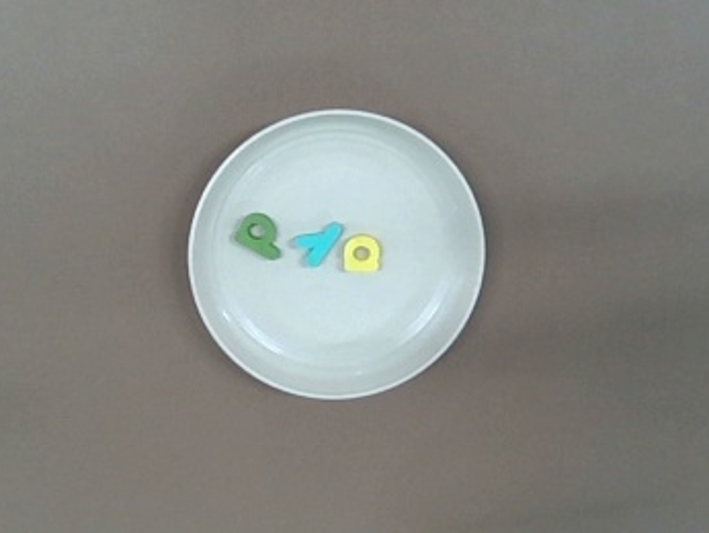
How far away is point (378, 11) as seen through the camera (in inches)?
20.37

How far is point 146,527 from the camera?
595mm

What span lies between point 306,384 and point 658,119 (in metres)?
0.299

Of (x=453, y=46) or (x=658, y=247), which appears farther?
(x=658, y=247)

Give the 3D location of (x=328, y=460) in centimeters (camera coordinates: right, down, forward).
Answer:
(-2.0, 14.6, 59.3)

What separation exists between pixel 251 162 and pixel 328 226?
68 mm

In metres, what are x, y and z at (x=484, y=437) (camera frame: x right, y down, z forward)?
(0.097, 0.129, 0.598)

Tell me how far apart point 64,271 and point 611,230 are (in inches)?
15.06

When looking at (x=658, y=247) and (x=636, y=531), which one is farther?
(x=636, y=531)

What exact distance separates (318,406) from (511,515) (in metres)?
0.177

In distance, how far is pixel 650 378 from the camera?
0.596 m

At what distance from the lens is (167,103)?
1.704 ft

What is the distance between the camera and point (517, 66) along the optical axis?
1.750 feet

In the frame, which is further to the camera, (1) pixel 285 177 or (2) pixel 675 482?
(2) pixel 675 482

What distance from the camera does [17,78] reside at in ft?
1.664

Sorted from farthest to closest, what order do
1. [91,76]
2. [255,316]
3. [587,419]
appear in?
[587,419]
[255,316]
[91,76]

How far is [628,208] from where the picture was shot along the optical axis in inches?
22.16

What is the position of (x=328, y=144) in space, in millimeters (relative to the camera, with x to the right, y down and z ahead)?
(-18, -80, 528)

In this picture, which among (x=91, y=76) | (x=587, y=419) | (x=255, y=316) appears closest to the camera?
(x=91, y=76)

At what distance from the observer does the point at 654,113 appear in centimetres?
54.8

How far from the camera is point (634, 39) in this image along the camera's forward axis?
1.757 ft

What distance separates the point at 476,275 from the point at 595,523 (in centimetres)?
23.8

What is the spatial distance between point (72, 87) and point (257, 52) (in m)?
0.122
